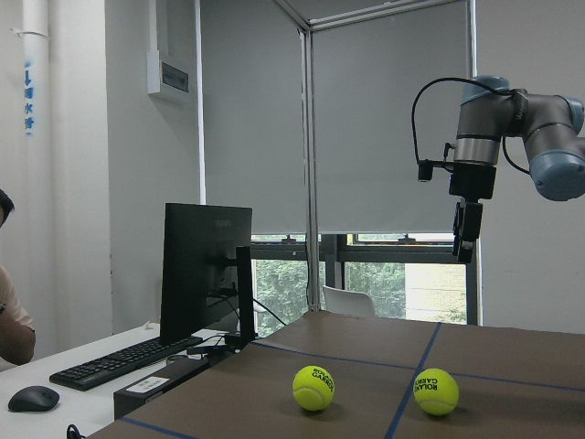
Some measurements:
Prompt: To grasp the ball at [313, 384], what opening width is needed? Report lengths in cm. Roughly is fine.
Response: About 7 cm across.

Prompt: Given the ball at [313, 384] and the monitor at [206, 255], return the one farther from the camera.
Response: The monitor is the farther one.

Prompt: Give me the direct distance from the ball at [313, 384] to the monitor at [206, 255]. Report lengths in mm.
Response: It's about 476 mm.

